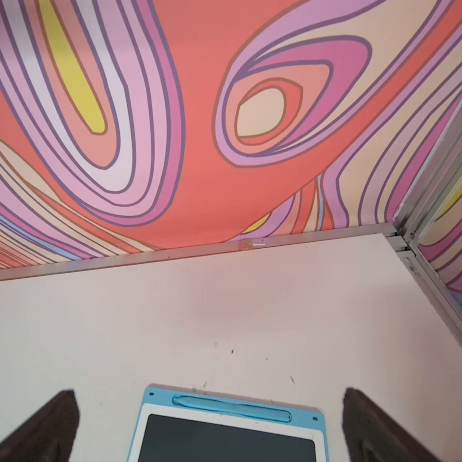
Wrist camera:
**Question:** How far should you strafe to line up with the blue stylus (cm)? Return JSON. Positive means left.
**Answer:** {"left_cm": -1.4}

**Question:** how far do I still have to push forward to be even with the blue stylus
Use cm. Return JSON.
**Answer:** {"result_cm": 13.1}

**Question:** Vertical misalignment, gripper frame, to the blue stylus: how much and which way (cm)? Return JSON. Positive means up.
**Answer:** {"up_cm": -18.5}

